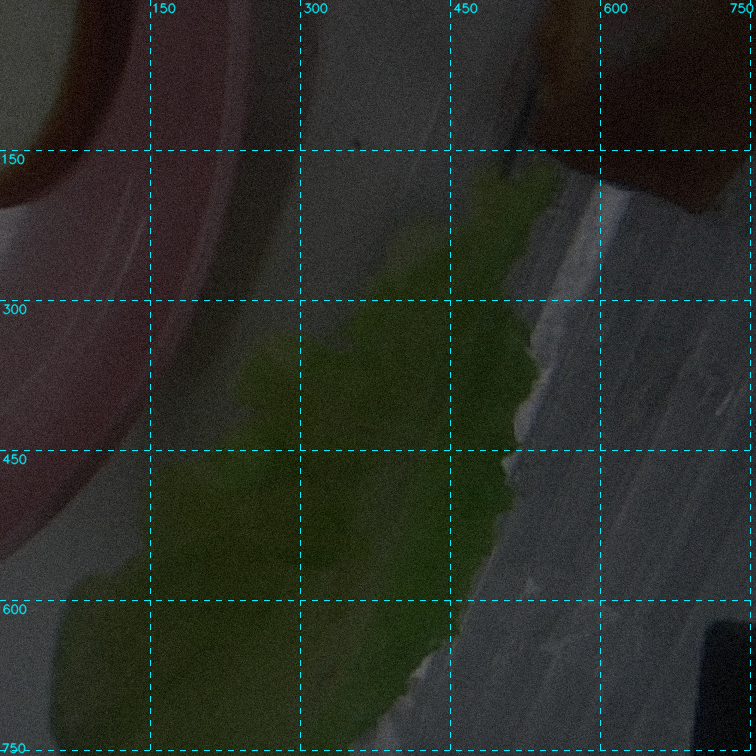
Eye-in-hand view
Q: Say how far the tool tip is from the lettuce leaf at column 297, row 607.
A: 1.2 centimetres
